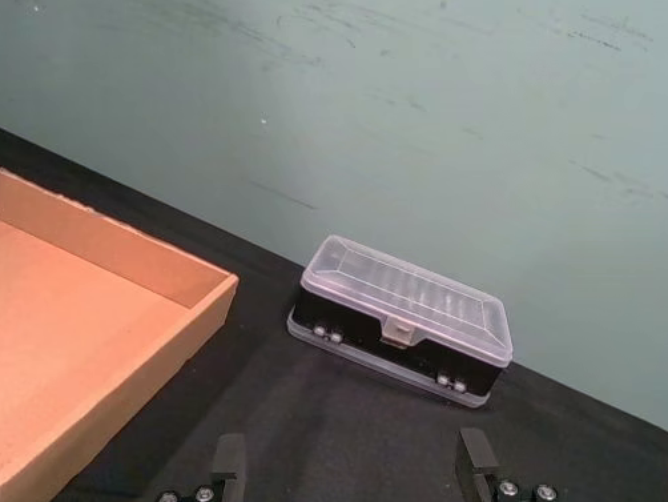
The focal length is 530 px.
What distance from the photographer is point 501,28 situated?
60.7 centimetres

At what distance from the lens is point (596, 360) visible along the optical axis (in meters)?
0.702

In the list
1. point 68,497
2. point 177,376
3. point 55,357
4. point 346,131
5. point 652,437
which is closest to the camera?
point 68,497

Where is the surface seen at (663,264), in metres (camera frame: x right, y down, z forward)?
(0.391, 0.016, 0.635)

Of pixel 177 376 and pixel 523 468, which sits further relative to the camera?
pixel 523 468

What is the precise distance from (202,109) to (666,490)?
68.0 centimetres

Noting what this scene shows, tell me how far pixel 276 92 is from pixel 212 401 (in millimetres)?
513

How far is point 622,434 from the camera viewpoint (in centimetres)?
41.7

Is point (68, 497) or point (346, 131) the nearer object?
point (68, 497)

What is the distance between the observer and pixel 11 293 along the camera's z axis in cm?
31.3

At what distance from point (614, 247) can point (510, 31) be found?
0.283m

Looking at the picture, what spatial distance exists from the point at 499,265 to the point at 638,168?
19.2 centimetres

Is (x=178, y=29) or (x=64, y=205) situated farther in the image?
(x=178, y=29)

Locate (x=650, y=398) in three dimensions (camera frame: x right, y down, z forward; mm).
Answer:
(417, 196, 697)

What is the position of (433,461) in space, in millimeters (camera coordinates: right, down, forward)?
(60, 128, 316)

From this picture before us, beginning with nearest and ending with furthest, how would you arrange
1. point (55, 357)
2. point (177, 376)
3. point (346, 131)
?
point (55, 357) → point (177, 376) → point (346, 131)

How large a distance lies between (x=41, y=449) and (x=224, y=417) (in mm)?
115

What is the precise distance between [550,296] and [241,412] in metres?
0.517

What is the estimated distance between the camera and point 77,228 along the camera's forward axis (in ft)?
1.193

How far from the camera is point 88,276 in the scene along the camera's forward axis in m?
0.355

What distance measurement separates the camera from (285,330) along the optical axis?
0.383 metres

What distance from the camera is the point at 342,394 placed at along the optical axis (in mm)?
341

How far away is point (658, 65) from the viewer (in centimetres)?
57.4
